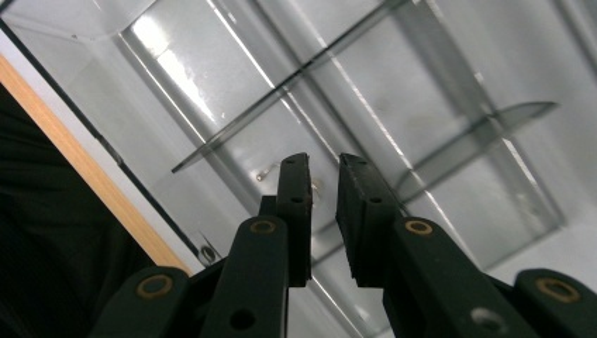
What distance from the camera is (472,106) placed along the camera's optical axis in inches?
4.80

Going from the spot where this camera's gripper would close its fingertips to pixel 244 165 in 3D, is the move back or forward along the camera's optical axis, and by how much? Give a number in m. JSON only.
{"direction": "forward", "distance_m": 0.020}

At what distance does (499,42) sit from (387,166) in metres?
0.063

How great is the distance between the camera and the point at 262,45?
0.121 m

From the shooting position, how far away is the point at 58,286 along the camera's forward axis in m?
0.212

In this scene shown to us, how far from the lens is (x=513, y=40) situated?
11.6 cm

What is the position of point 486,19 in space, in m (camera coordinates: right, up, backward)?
(0.072, 0.057, -0.114)

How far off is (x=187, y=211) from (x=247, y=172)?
34 millimetres

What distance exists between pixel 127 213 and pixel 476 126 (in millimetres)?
169

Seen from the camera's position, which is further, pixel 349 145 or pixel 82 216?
pixel 82 216

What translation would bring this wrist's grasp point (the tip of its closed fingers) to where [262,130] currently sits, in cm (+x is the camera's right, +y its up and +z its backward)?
(-2.4, 2.5, -1.6)

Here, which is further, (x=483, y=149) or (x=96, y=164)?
(x=96, y=164)

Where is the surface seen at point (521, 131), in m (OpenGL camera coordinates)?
(0.091, 0.016, -0.123)

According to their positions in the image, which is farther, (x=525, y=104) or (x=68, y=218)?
(x=68, y=218)

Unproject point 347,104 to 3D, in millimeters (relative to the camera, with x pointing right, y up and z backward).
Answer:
(20, 26, -124)

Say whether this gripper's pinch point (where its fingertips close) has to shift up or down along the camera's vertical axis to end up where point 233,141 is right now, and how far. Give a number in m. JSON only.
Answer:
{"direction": "up", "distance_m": 0.020}

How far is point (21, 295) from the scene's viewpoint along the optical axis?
7.82 inches

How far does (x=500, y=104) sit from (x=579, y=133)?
3.4 cm

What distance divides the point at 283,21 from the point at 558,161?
0.125m

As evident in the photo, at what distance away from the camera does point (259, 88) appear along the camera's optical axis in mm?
124

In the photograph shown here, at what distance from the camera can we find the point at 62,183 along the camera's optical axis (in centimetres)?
21.6

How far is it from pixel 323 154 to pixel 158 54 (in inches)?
3.10

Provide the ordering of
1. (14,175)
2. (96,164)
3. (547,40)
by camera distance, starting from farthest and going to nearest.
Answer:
(14,175) > (96,164) > (547,40)

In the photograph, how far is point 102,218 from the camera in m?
0.227

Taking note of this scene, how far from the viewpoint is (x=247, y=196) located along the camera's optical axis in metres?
0.135

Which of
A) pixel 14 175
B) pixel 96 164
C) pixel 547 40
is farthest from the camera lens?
pixel 14 175

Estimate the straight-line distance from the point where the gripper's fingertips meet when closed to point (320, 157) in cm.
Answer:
2.2
